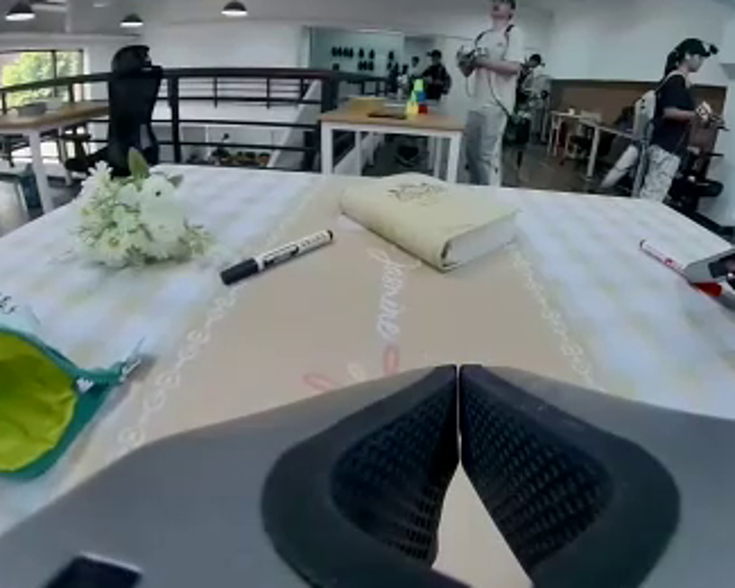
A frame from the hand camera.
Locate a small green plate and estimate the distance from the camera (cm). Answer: I can't answer that: there isn't a small green plate in the photo.
Where in the image can you see the black marker? Answer: (277, 258)
Let me check the distance from point (550, 462) to point (170, 53). Answer in cm. Answer: Close to 624.5 centimeters.
